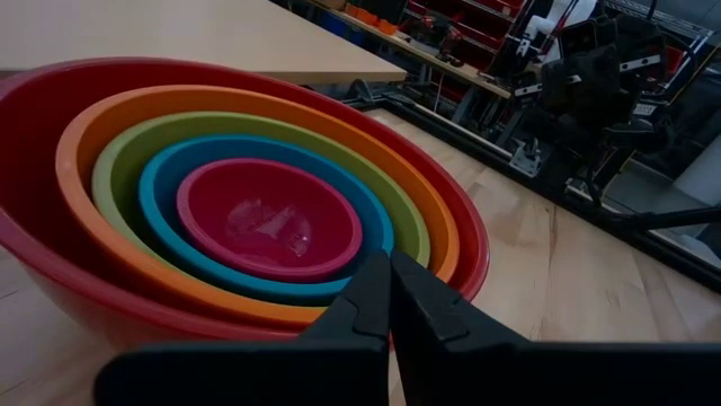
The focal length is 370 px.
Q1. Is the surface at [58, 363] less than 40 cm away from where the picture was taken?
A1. yes

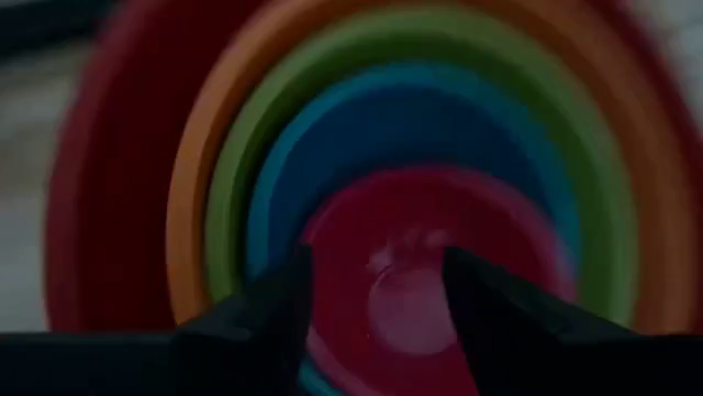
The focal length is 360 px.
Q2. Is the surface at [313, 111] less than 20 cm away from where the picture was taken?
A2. yes

